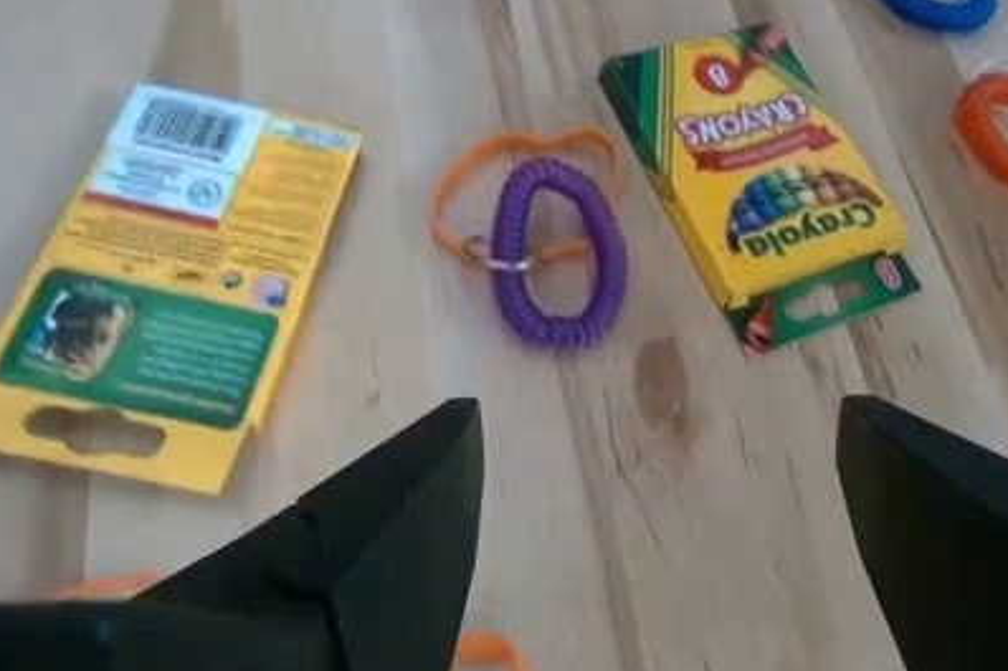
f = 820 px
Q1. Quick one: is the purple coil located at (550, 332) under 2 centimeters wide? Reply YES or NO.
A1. NO

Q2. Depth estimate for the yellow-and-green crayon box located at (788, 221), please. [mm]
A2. About 266 millimeters.

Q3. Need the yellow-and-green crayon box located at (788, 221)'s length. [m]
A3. It comes to about 0.112 meters.

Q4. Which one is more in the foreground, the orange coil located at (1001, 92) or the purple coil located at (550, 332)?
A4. Closer: the purple coil

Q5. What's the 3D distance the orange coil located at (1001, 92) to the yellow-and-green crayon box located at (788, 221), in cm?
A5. Just about 11.9 centimeters.

